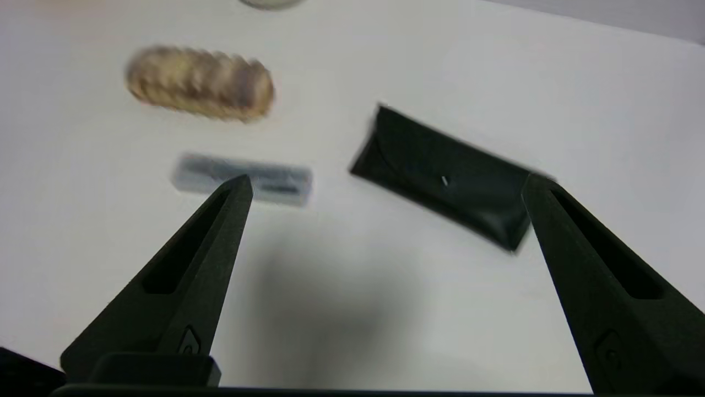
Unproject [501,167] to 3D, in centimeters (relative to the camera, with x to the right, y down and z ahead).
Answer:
(12.3, -3.0, 30.2)

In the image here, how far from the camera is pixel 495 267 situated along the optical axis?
28.9 centimetres

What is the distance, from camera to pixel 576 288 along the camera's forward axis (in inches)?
3.67

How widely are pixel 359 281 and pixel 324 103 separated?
0.199m

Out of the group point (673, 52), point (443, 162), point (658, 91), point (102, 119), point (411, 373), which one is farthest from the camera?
point (673, 52)

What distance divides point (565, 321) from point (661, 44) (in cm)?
44.0

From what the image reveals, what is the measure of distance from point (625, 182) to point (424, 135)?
20.7cm

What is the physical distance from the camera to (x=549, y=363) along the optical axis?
25.1cm

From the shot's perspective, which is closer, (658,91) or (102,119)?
(102,119)

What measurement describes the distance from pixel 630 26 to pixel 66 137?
0.695 m

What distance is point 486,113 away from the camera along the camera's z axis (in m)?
0.386

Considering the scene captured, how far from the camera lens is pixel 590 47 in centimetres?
46.5

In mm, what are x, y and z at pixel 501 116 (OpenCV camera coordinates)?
(157, -93, 385)

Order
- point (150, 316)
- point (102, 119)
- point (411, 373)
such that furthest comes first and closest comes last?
1. point (102, 119)
2. point (411, 373)
3. point (150, 316)

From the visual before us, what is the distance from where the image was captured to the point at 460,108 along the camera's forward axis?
388 mm

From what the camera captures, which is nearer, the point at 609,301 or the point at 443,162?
the point at 609,301

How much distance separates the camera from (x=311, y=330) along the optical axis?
255mm

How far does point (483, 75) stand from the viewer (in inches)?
16.57

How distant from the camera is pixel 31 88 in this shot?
14.53 inches

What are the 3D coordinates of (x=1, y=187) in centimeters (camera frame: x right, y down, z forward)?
(-30.5, -1.4, 30.8)

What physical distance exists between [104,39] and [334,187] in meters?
0.344

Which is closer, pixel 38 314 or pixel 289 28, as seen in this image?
pixel 38 314

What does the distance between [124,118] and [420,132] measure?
0.959ft
